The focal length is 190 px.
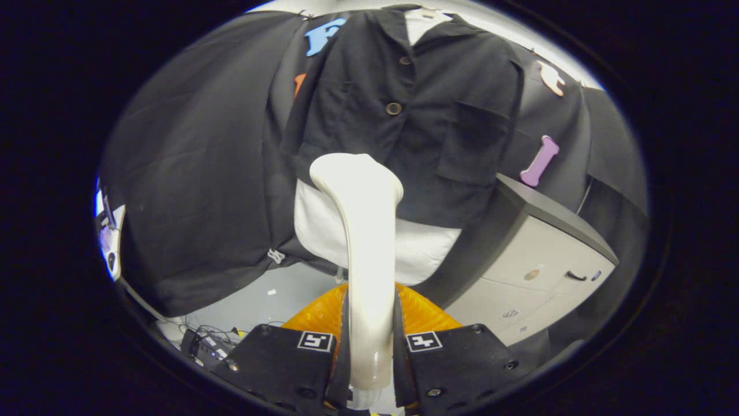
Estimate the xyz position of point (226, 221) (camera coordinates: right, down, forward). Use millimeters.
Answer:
(-838, 68, 794)

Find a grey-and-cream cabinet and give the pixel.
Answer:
(537,260)

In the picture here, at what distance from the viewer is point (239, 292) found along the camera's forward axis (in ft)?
3.104

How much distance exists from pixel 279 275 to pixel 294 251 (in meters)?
0.260

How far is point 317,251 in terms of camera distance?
1.308ft

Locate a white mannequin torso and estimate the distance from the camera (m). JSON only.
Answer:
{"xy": [421, 249], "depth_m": 0.343}

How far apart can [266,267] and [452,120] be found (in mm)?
1497

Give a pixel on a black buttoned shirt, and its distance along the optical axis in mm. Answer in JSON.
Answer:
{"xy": [415, 121], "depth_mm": 273}

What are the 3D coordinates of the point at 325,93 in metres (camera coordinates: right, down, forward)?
(-0.093, -0.253, 0.271)

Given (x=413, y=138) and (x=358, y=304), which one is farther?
(x=413, y=138)

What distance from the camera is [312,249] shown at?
40.1 cm

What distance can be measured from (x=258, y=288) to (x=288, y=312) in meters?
0.314

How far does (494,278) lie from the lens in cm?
25.8

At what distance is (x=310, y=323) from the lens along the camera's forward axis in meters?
0.079

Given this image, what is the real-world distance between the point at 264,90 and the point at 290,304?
1.495 meters

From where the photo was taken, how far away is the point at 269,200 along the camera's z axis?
103.2cm

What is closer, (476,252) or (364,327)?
(364,327)

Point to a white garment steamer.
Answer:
[364,242]

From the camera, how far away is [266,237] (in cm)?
112.7

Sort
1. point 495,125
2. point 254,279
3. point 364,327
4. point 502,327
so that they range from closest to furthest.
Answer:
1. point 364,327
2. point 495,125
3. point 502,327
4. point 254,279

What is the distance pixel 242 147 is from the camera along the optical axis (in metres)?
0.694
